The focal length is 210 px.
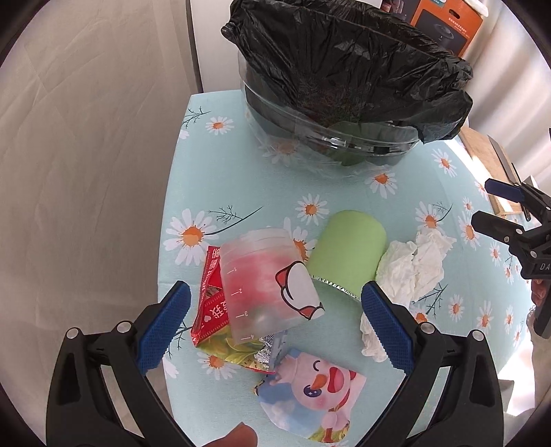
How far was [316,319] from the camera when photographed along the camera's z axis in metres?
0.19

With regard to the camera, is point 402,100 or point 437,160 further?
point 437,160

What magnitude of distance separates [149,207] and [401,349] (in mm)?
638

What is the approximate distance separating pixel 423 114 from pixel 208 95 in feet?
1.05

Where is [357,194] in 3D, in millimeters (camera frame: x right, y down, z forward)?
(100, -36, 241)

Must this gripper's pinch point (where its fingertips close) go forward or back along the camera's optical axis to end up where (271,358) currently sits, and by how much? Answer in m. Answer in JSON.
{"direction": "forward", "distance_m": 0.024}

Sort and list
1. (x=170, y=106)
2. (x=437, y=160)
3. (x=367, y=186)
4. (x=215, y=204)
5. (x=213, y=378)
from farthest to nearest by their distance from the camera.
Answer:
(x=170, y=106), (x=437, y=160), (x=367, y=186), (x=215, y=204), (x=213, y=378)

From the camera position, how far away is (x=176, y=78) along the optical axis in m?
0.64

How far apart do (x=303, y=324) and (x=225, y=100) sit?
1.094 ft

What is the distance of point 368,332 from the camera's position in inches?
6.38

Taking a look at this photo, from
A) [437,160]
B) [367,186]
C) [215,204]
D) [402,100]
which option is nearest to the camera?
[402,100]

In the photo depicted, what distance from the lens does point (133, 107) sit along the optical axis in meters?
0.40

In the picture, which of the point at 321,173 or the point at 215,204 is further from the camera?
the point at 321,173

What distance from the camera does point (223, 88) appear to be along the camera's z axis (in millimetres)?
1123

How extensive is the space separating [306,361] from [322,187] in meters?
0.19

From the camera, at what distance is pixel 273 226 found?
0.22 meters

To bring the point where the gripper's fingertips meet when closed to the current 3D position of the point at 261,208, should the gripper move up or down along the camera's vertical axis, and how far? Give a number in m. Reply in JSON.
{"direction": "up", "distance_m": 0.051}

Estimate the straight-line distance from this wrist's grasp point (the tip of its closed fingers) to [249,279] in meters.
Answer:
0.01

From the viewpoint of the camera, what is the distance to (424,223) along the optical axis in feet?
0.77

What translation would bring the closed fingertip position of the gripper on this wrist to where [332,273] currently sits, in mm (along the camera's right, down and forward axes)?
(48, 7, 40)

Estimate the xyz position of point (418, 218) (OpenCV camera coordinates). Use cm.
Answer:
(19.3, -0.7, 23.7)

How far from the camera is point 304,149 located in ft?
0.71

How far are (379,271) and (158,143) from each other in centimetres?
69.3

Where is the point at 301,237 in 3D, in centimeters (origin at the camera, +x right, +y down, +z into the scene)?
(2.7, 1.4, 21.7)

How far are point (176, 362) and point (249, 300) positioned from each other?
127mm

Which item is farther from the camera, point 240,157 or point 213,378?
point 240,157

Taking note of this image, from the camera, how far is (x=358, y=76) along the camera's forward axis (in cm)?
10.1
